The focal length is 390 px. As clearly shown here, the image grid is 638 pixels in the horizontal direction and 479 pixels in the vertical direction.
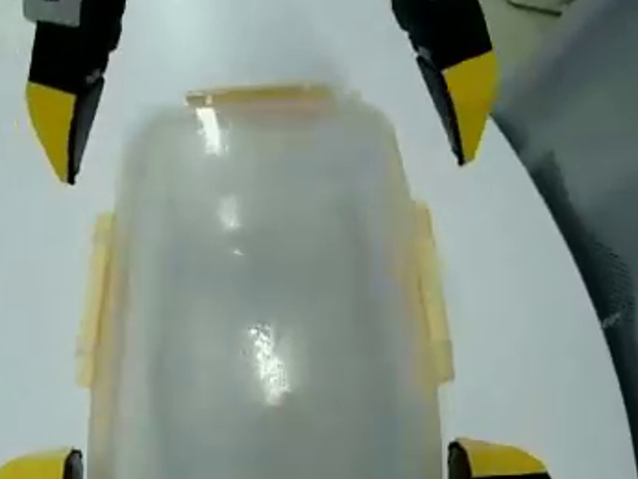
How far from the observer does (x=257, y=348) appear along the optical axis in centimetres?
18.2

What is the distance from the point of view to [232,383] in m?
0.173

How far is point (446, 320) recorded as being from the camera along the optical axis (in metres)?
0.197

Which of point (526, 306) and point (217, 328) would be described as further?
point (526, 306)

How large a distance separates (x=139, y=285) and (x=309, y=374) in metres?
0.099

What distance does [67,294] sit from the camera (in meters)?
0.183

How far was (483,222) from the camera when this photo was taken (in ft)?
0.741

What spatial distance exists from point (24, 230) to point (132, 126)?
10.1cm

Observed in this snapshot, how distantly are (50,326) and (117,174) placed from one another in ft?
0.334

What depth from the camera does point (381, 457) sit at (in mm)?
163

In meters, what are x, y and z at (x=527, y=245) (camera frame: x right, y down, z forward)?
(0.132, 0.001, 0.223)

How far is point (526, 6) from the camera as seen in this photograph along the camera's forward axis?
2.035 meters

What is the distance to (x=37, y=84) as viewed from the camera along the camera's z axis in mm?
102

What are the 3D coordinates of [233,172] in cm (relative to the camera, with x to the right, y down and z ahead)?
(-4.9, -4.0, 22.6)

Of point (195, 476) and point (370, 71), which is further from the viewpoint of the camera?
point (370, 71)

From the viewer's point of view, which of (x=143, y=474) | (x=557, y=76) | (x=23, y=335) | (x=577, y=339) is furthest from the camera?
(x=557, y=76)

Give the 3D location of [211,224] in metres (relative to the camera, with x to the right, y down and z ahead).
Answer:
(-0.058, -0.009, 0.209)

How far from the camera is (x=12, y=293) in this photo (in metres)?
0.179

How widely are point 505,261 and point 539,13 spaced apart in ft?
9.237

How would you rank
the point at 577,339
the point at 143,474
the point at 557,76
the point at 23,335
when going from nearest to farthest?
1. the point at 143,474
2. the point at 23,335
3. the point at 577,339
4. the point at 557,76

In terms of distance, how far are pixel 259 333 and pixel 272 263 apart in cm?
3.8

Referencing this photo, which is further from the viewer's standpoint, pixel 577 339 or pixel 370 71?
pixel 370 71

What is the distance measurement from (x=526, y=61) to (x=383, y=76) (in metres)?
0.113
